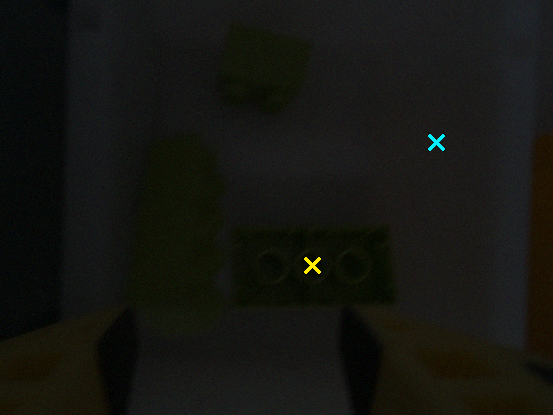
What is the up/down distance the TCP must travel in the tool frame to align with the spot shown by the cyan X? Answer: 1.1 inches up relative to the gripper axis.
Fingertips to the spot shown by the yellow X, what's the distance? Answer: I'd put it at 2.6 inches.
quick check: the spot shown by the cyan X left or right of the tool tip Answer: Right, no doubt.
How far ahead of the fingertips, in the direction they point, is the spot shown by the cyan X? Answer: Close to 2.0 inches.
